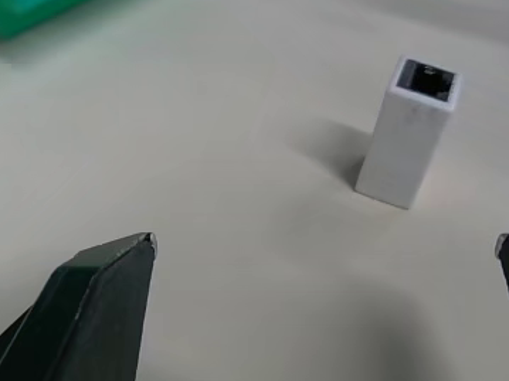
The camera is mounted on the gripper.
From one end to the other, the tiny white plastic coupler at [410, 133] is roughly 3.7 cm.
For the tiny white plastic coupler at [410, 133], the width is 1.6 cm.
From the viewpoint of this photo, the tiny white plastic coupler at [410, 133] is 13.9 cm away.
